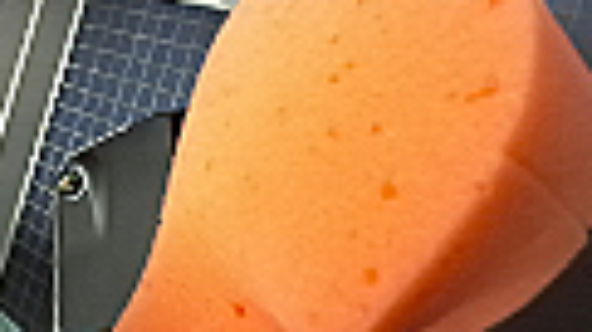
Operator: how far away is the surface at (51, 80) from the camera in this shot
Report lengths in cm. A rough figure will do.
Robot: 99 centimetres.
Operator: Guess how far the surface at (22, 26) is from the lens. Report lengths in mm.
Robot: 901 millimetres.
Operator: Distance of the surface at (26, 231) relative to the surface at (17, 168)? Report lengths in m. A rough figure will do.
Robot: 0.16 metres.
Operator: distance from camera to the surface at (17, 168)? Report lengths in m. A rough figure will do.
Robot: 0.98 metres.
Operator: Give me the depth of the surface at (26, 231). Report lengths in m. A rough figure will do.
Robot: 0.99 metres.
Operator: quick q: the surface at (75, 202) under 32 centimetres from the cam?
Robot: No.
